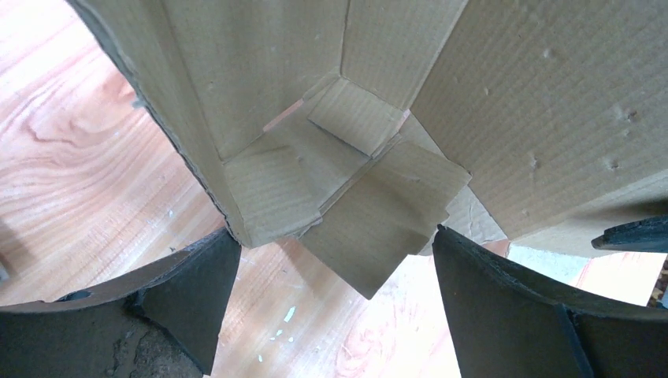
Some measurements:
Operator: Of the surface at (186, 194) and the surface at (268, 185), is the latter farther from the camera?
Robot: No
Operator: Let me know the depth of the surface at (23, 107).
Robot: 6.6 inches
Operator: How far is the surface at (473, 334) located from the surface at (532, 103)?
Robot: 2.9 inches
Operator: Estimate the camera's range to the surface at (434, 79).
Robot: 5.1 inches
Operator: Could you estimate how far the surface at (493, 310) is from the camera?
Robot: 3.7 inches
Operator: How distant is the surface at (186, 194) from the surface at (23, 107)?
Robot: 3.5 inches
